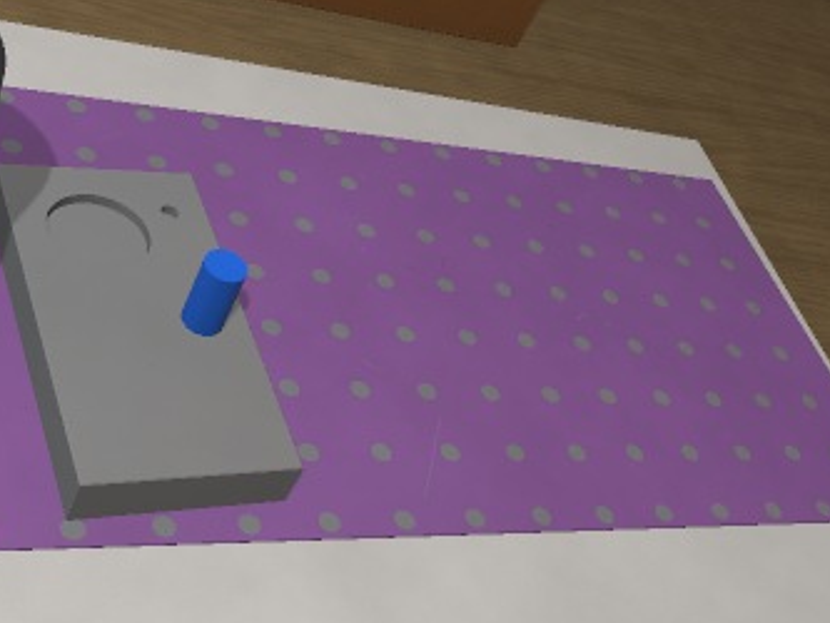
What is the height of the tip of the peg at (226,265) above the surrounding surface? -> 27 millimetres
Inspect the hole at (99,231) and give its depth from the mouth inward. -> 4 millimetres
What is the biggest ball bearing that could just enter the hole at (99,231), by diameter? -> 37 millimetres
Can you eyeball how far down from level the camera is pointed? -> 39 degrees
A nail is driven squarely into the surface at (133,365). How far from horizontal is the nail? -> 90 degrees
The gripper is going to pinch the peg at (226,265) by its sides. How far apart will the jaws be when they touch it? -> 15 millimetres
